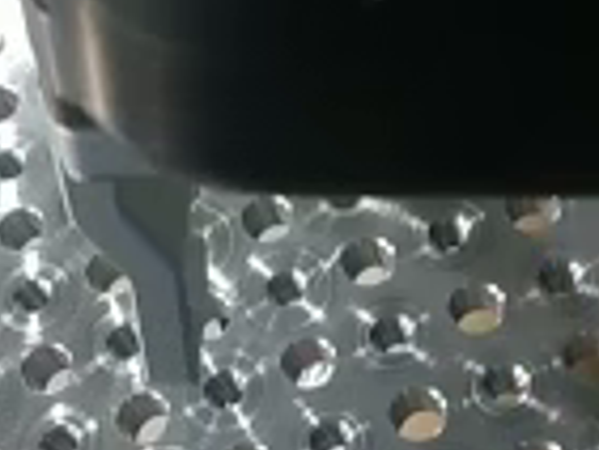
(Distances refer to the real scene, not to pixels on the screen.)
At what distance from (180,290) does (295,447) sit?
46 millimetres

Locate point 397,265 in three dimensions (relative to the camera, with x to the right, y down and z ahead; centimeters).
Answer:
(1.6, 0.7, 20.7)

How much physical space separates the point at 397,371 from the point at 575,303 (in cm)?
2.9

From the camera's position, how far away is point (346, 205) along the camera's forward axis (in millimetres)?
213

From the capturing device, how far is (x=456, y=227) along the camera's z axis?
0.683ft

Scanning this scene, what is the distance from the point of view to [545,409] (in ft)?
0.625

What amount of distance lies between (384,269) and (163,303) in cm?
5.6

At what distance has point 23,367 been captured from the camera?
213mm

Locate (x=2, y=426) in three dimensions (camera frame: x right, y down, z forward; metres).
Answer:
(-0.048, 0.033, 0.208)

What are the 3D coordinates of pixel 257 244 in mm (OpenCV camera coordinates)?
(-7, 3, 215)

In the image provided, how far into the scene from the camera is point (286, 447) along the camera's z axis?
0.644ft

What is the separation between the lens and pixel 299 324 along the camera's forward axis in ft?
0.676

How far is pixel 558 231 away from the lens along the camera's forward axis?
20.4 centimetres

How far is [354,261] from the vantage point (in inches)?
8.31

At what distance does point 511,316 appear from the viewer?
199mm
